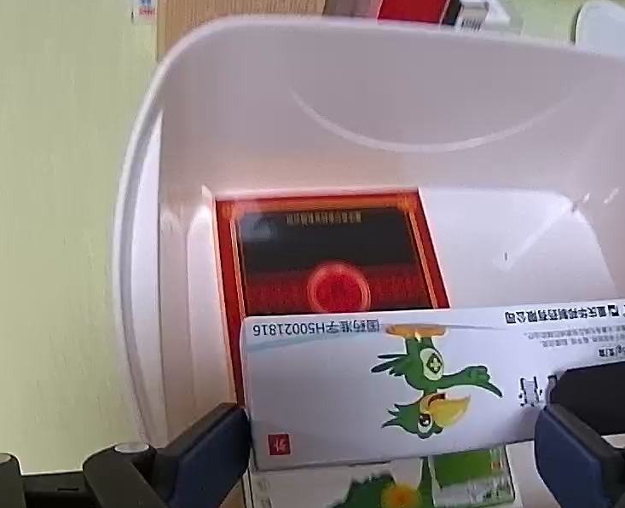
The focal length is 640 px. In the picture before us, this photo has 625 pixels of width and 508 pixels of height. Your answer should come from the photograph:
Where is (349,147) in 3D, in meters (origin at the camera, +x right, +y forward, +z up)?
(0.019, 0.333, 0.056)

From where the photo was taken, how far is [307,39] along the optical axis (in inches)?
10.67

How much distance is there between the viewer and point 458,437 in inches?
6.02

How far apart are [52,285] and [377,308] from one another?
17.2 cm

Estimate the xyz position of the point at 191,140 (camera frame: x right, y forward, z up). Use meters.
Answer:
(-0.057, 0.289, 0.052)

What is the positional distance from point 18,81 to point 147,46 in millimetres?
95

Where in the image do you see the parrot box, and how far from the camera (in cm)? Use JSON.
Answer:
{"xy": [397, 386], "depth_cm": 15.5}

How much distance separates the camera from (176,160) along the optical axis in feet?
0.92

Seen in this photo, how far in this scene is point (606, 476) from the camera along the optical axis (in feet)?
0.32

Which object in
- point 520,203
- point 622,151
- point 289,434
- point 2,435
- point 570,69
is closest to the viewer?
point 289,434

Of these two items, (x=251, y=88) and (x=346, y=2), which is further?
(x=346, y=2)

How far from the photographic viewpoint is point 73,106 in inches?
15.20

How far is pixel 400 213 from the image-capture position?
339 mm

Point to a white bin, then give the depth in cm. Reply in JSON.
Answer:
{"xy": [141, 190], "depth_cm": 22.1}

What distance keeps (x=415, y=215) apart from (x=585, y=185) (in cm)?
12.1

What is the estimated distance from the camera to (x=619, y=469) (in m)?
0.10

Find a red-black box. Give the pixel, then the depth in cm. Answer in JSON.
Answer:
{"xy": [331, 258], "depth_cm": 31.9}

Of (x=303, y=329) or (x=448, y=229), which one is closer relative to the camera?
(x=303, y=329)

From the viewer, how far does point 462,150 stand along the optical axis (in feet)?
1.14

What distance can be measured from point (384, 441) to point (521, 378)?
0.135ft
